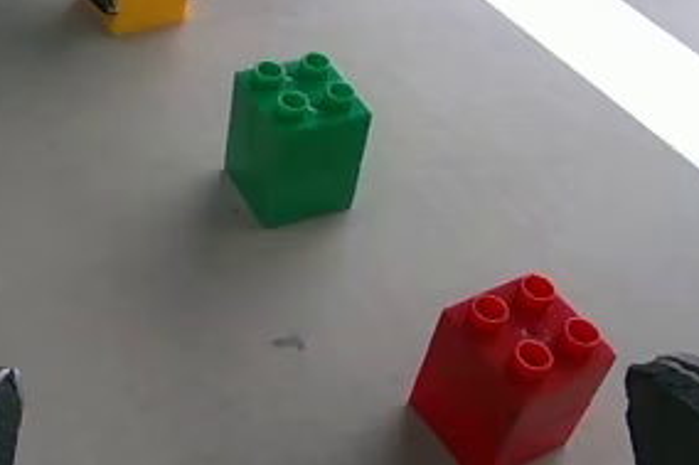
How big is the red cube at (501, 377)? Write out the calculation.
Actual size ≈ 4.6 cm
Endpoints: (436, 432), (576, 316)
Size in the image = √((576 − 436)² + (432 − 316)²) = 182 px
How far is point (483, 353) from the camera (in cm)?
22.0
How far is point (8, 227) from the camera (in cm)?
28.7
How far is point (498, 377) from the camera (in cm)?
21.8
